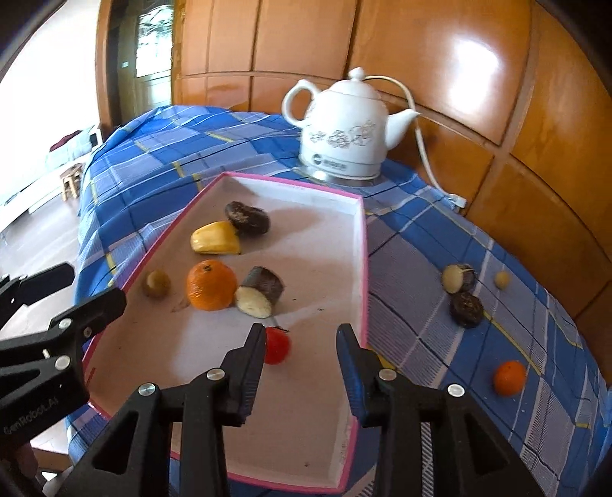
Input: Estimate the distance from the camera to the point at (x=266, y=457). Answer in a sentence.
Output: The point at (x=266, y=457) appears at a camera distance of 114 mm.
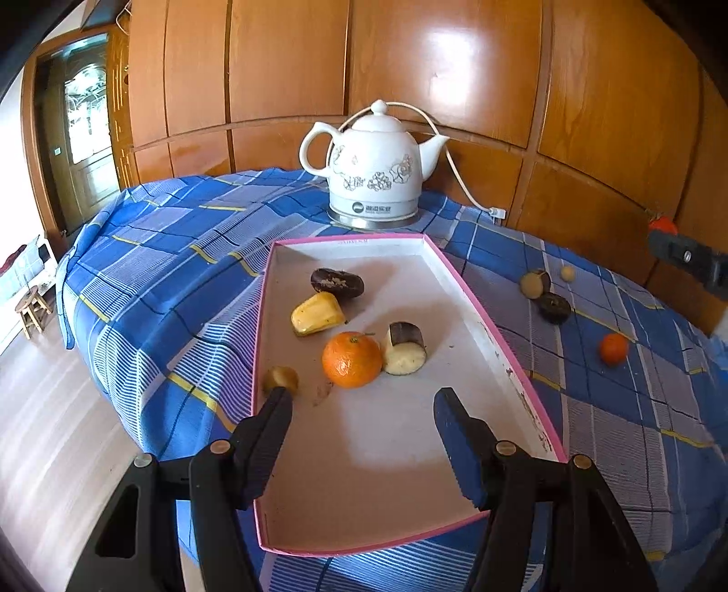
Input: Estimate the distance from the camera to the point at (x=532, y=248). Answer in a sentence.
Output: The point at (x=532, y=248) appears at a camera distance of 417 mm.
